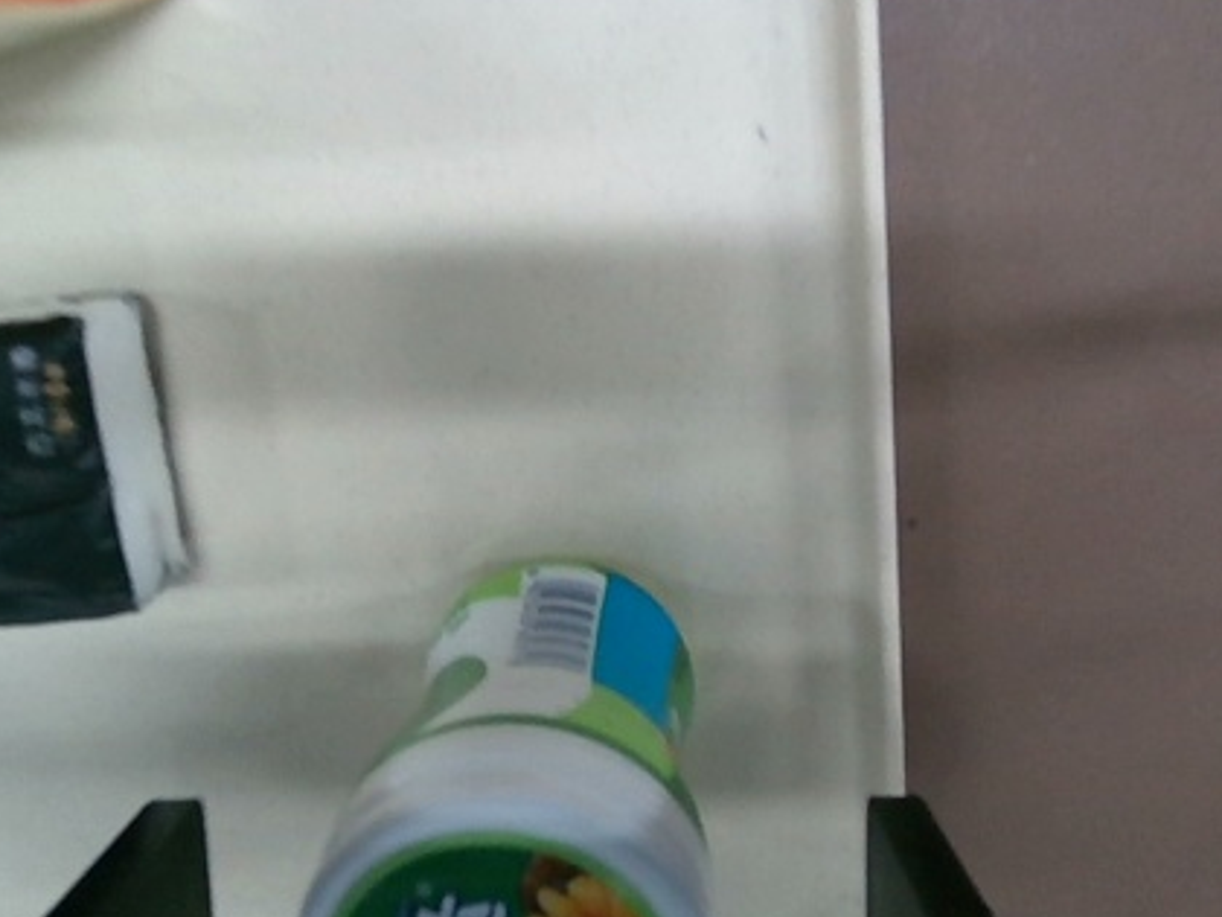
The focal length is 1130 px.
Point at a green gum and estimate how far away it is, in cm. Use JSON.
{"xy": [522, 886], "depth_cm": 13.8}
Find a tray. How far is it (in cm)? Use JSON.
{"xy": [813, 161], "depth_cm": 19.4}
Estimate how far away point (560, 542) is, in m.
0.21
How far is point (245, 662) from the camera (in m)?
0.23
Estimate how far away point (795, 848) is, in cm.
22.9
